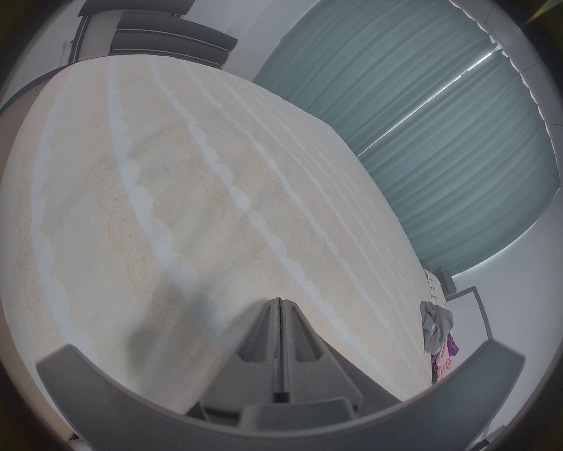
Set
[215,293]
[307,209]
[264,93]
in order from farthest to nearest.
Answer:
1. [264,93]
2. [307,209]
3. [215,293]

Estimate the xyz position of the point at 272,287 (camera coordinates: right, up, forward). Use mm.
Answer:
(-6, -49, 116)

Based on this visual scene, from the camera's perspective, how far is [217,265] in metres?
0.098

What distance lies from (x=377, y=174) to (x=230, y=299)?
5.340ft

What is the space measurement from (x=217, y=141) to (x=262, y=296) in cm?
16.6

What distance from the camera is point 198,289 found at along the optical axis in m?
0.083

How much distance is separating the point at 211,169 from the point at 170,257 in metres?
0.088

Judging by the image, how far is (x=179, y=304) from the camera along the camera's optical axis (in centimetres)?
7.2

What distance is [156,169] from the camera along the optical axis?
0.095 metres

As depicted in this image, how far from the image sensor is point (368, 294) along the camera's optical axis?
20.3cm

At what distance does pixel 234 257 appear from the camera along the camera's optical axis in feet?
0.355

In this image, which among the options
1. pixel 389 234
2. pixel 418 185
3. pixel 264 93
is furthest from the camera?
pixel 418 185

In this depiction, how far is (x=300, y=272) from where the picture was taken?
0.463ft

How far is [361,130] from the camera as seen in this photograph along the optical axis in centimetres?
120.9

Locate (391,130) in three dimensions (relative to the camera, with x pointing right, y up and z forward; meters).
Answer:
(1.013, 0.872, 1.060)

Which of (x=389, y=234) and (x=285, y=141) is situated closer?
(x=285, y=141)

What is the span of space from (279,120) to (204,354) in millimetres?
413

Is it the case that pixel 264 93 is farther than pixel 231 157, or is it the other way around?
pixel 264 93

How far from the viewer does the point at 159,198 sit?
0.295ft

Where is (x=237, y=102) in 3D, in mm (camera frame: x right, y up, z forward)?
(-84, 241, 241)

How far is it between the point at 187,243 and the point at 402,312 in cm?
44.0

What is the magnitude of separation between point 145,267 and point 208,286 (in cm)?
4.0

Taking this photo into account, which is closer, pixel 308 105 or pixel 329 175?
pixel 329 175
